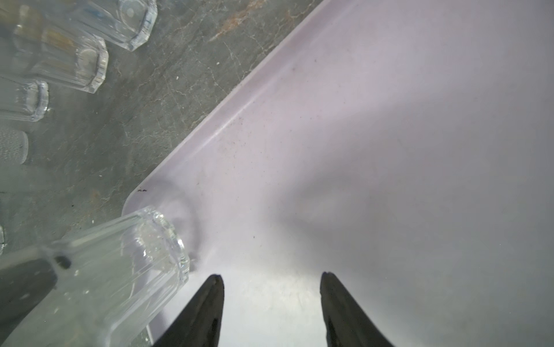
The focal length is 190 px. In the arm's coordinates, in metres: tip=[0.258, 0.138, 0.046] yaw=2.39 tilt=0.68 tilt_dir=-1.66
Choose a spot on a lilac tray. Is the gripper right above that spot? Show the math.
Lilac tray: at (368, 165)
Spot straight below the gripper: (293, 257)
Gap right in the image ≈ 0.045 m
Gap up in the image ≈ 0.054 m
Image right, in the arm's axes = (cos(yaw), sin(yaw)) = (cos(2.39), sin(2.39)) = (-0.731, 0.683)
Image up, in the arm's axes = (-sin(yaw), cos(yaw)) = (-0.683, -0.731)
Move = gap right × image right + gap up × image up = 0.045 × (-0.731, 0.683) + 0.054 × (-0.683, -0.731) = (-0.070, -0.009) m
Target = tip + move = (0.258, 0.138) + (-0.070, -0.009) = (0.188, 0.129) m
Length of the move = √((-0.070)² + (-0.009)²) = 0.071 m
Lined up (within 0.02 m)? 0.071 ≥ 0.02, so no
